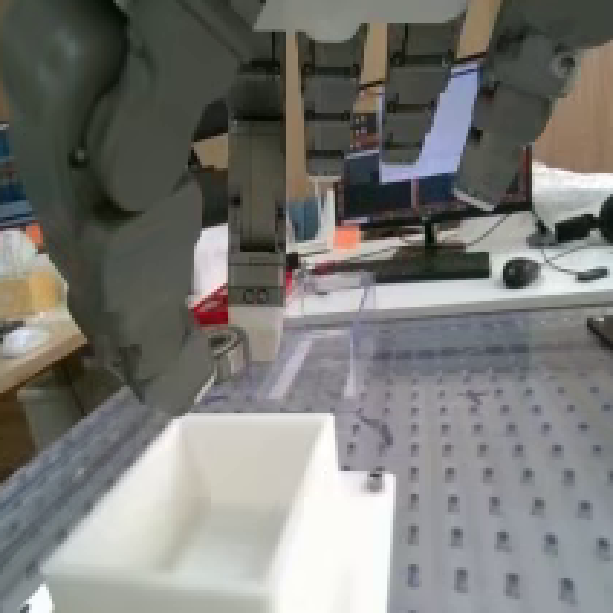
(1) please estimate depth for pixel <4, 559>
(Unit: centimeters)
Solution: 27.7 centimeters
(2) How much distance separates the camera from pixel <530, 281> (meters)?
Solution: 0.808 meters
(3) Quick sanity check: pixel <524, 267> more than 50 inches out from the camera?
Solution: no
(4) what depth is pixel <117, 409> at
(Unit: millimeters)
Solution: 473 millimeters
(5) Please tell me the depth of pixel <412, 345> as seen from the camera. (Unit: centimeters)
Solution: 48.9 centimeters
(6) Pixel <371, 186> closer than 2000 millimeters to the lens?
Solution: yes
